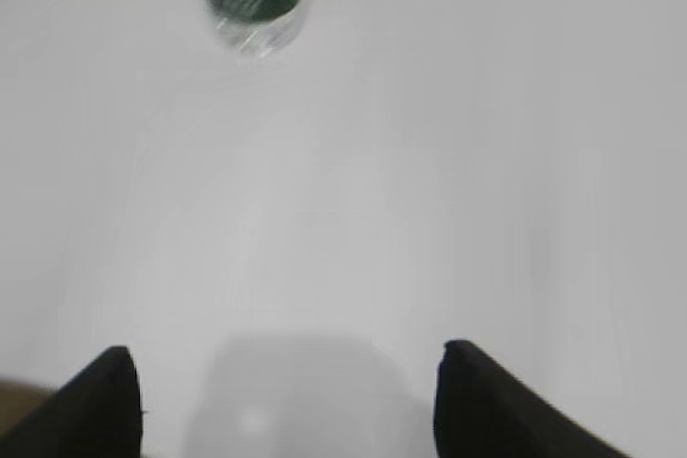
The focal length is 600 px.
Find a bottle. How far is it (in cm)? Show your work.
Pixel: (257, 22)
Edge pixels: (215, 23), (301, 23)
Apparent size = 301 - 215 = 86 px
Real size ≈ 5.0 cm
Depth = focal length × real size / apparent size = 600 × 5.0 / 86 = 34.9 cm
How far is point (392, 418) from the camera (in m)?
0.26
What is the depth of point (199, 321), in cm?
28.4
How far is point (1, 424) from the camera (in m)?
0.26
